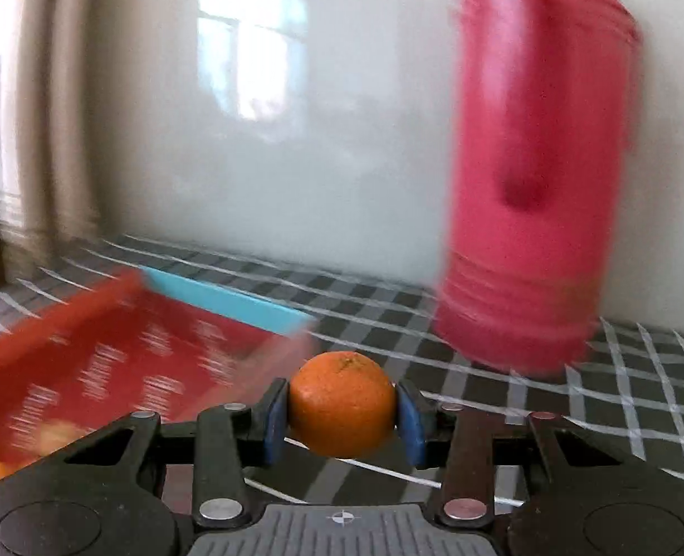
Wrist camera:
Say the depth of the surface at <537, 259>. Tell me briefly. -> 267 millimetres.
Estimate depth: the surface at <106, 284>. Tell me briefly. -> 287 millimetres from the camera.
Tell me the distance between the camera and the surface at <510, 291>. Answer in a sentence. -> It's about 283 millimetres away.
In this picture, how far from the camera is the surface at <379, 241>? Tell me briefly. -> Somewhere near 471 millimetres.
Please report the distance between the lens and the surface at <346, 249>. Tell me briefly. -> Looks like 491 millimetres.
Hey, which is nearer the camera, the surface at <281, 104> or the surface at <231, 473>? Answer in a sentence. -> The surface at <231, 473> is closer to the camera.
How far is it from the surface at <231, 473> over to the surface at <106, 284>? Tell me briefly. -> About 277 millimetres, straight-line.
